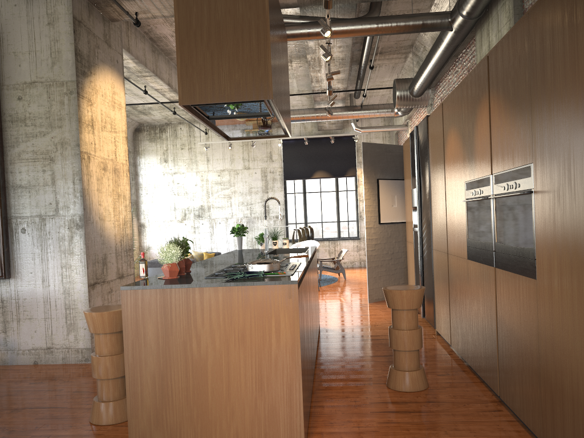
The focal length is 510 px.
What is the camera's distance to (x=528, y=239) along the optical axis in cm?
357

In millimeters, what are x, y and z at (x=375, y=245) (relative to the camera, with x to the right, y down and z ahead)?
(1646, 201, 9957)

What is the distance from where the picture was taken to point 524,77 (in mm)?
3507

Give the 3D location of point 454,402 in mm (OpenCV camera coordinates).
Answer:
(1438, 1476, 4465)

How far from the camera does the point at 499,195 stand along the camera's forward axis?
4.11 m

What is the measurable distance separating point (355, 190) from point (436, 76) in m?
7.93

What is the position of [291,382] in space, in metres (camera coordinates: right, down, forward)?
(0.00, 1.01, 3.47)

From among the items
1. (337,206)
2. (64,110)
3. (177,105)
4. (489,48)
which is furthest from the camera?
(337,206)

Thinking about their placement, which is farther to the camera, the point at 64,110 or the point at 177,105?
the point at 177,105

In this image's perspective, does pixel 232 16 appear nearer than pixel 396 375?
Yes

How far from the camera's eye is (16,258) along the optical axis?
6.35m

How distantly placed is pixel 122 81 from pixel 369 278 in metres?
5.62

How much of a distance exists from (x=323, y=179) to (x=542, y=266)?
46.1 ft

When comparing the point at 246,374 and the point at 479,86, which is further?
the point at 479,86

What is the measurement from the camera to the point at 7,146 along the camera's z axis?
6.32 metres

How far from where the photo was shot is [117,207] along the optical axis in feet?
23.8

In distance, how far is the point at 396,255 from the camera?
1031 cm

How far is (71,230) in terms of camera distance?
6283 millimetres

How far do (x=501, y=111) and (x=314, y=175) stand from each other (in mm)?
13191

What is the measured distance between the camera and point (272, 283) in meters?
3.46

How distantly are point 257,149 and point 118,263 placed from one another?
10.7 metres

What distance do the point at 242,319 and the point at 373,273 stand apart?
671cm

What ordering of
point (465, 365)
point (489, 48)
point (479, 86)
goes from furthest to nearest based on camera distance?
point (489, 48), point (465, 365), point (479, 86)
